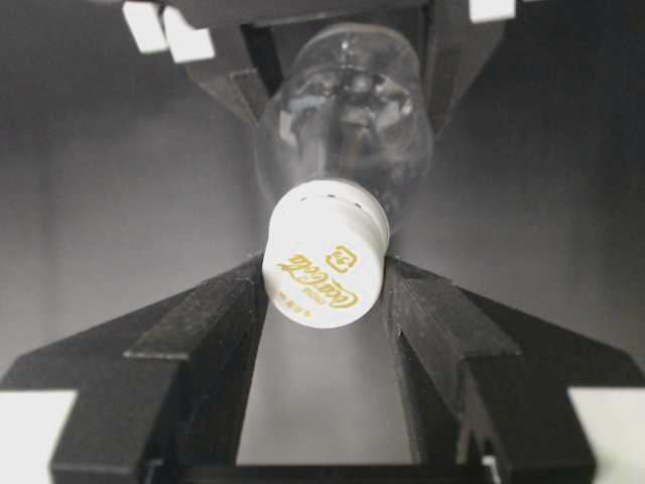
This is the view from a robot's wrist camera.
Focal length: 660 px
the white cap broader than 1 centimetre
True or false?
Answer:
True
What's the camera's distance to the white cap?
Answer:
~15.7 centimetres
